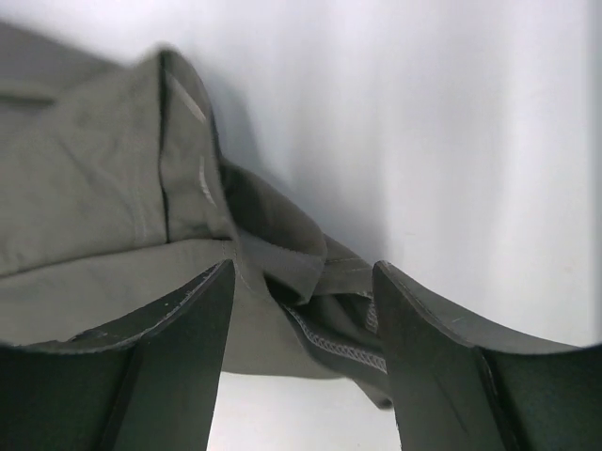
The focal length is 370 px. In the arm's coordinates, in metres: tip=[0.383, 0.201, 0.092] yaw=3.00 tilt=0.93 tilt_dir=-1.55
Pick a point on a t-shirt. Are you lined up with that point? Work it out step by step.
T-shirt: at (85, 207)
Spot straight below the gripper: (311, 261)
Gap right in the image ≈ -0.148 m
Gap up in the image ≈ 0.030 m
Image right, in the arm's axes = (cos(yaw), sin(yaw)) = (cos(3.00), sin(3.00)) = (-0.990, 0.141)
Image up, in the arm's axes = (-sin(yaw), cos(yaw)) = (-0.141, -0.990)
Move = gap right * image right + gap up * image up = -0.148 * (-0.990, 0.141) + 0.030 * (-0.141, -0.990) = (0.142, -0.051) m
Goal = tip + move = (0.383, 0.201) + (0.142, -0.051) = (0.525, 0.150) m
Length of the move = sqrt(0.142^2 + (-0.051)^2) = 0.151 m
Lined up (within 0.02 m)? 0.151 >= 0.02, so no
